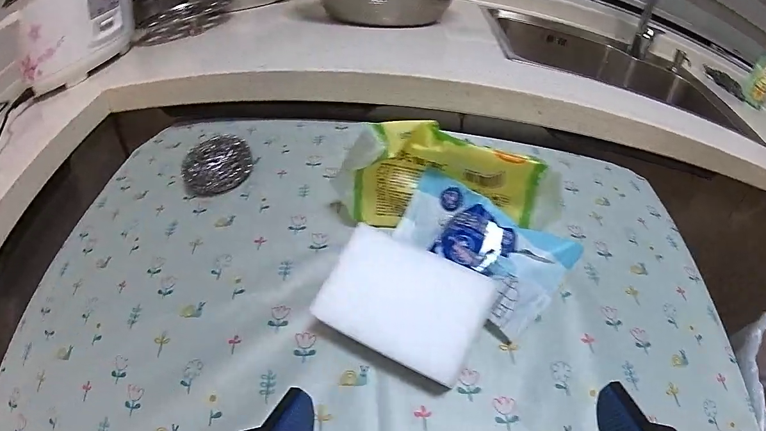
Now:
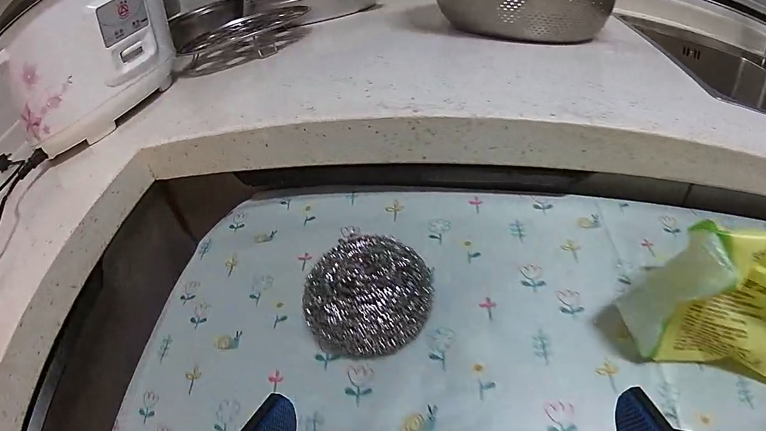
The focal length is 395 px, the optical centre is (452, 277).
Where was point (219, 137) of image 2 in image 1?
[157, 83]
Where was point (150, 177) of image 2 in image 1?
[108, 110]
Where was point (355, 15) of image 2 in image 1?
[269, 5]
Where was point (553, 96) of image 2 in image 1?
[362, 59]
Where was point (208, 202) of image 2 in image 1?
[144, 130]
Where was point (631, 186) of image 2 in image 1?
[412, 117]
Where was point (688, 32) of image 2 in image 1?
[562, 25]
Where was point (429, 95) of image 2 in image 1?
[283, 60]
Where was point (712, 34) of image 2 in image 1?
[588, 27]
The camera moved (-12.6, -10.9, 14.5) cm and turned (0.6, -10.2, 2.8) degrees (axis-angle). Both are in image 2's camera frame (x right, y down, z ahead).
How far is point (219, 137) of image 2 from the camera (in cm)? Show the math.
Same point in image 1: (157, 83)
Lens distortion: too large to triangulate
Depth by eye ~ 26.5 cm
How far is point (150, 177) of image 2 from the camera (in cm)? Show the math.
Same point in image 1: (108, 110)
Lens distortion: too large to triangulate
Depth by eye ~ 28.4 cm
